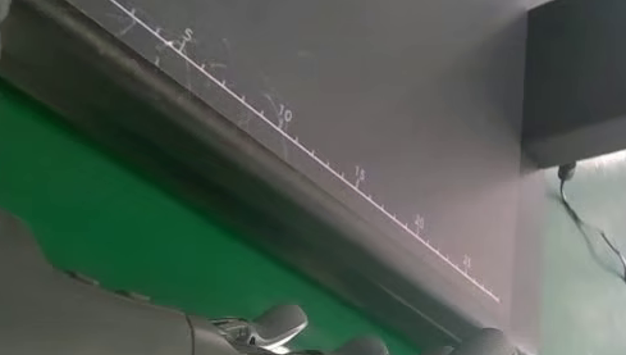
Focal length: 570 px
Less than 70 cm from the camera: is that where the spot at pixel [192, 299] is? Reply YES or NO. YES
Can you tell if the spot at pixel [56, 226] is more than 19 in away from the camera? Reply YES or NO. NO
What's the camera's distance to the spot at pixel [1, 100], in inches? 11 in
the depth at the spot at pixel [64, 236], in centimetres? 30 cm
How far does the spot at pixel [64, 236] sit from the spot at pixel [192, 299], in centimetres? 8 cm
